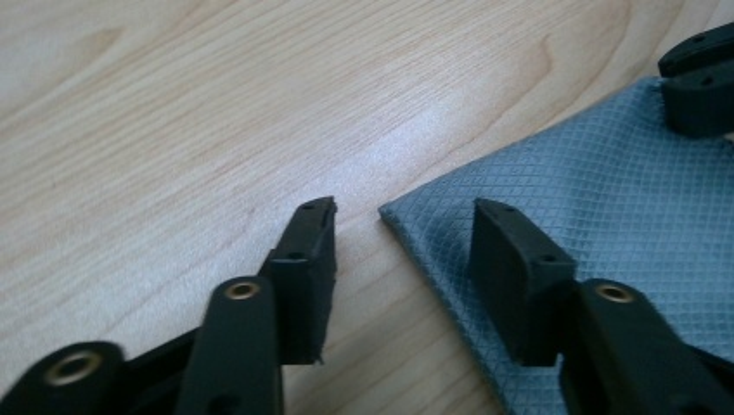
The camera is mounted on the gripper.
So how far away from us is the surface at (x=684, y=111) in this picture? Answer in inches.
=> 4.8 inches
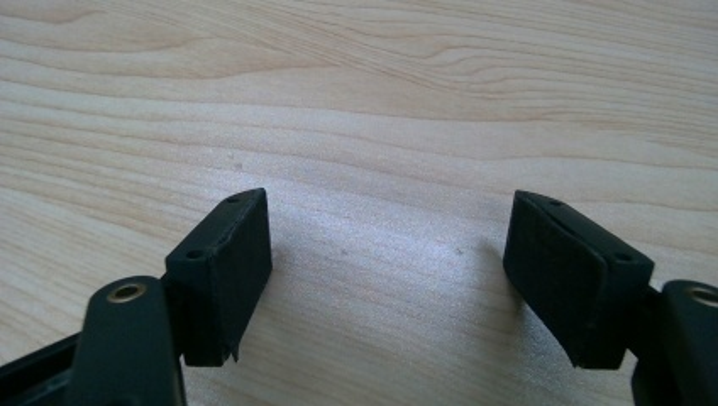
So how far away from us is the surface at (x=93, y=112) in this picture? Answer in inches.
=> 5.2 inches
